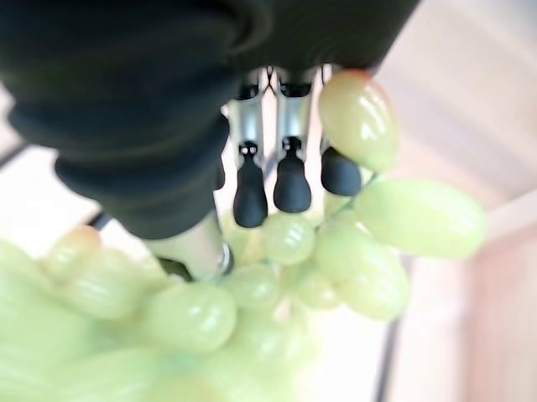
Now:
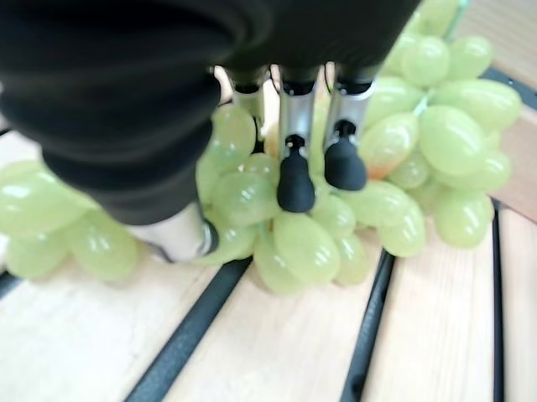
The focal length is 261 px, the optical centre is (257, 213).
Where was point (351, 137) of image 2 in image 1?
moved
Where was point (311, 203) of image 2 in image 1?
moved
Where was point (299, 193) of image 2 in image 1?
moved
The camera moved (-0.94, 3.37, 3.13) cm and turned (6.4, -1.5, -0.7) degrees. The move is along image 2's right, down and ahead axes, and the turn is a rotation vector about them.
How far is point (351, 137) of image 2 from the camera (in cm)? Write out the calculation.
In image 1: it moved, so can't triangulate
Depth ≈ 11.2 cm
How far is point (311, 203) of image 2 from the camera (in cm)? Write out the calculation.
In image 1: it moved, so can't triangulate
Depth ≈ 10.5 cm
